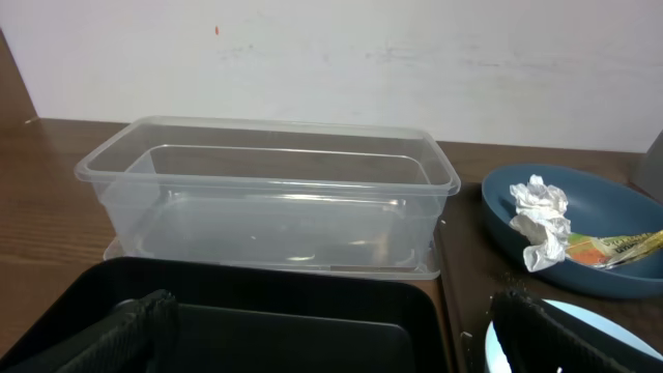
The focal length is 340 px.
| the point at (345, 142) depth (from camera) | 15 inches |
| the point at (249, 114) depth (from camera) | 24 inches |
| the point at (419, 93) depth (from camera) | 23 inches |
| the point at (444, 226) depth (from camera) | 16 inches |
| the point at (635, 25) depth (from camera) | 20 inches |
